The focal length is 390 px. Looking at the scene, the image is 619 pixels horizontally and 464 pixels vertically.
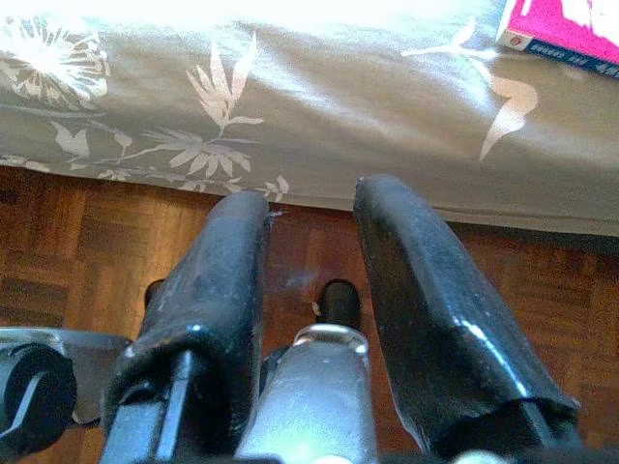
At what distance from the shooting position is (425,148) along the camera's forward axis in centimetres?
29.4

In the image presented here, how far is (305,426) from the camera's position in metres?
0.171

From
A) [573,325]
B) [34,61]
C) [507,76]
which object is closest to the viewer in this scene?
[507,76]

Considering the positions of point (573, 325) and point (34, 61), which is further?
point (573, 325)

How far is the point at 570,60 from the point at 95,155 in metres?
0.449

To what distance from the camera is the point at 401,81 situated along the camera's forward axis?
0.260 m

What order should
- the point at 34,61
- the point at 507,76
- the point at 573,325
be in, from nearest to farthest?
the point at 507,76 → the point at 34,61 → the point at 573,325

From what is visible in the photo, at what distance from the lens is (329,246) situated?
0.688 m

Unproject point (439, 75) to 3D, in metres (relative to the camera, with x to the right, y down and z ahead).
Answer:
(0.090, -0.102, 0.255)

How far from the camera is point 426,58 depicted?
251mm

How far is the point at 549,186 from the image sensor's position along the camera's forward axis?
1.054 feet

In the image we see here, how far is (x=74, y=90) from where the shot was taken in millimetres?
311

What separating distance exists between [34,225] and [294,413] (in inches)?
30.50

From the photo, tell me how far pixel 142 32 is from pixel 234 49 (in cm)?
6.8

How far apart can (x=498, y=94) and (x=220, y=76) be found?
19.4cm

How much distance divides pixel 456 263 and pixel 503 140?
0.250 meters

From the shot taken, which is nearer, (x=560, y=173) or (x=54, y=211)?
(x=560, y=173)

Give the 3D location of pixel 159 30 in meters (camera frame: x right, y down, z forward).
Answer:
(-0.103, -0.140, 0.269)

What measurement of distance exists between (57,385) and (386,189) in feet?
1.130

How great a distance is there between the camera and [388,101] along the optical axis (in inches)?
10.61

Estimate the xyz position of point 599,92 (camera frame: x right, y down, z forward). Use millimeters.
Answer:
(189, -88, 243)

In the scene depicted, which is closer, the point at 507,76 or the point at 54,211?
the point at 507,76

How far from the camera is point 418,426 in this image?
0.067 metres
